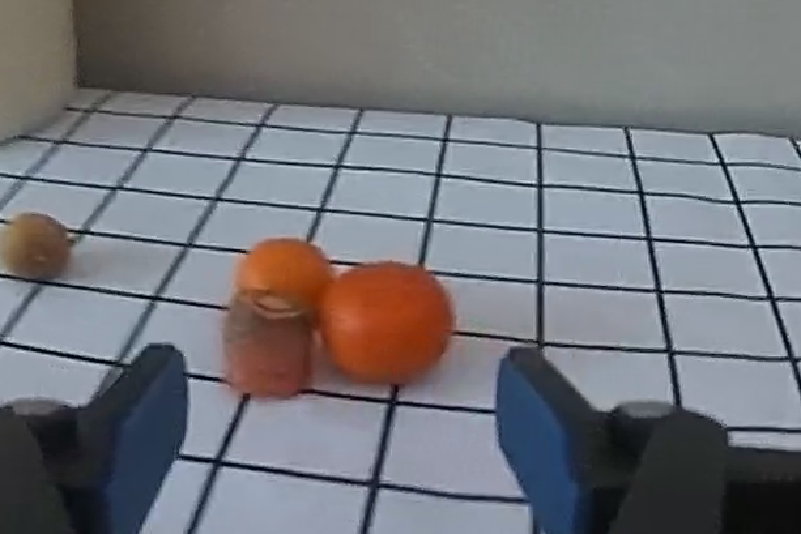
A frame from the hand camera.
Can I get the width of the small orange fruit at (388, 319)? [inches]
1.7 in

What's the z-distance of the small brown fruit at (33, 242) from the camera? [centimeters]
35.7 cm

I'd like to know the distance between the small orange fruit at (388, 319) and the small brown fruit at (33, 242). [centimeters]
14.6 cm

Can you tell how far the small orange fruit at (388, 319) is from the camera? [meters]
0.300 m

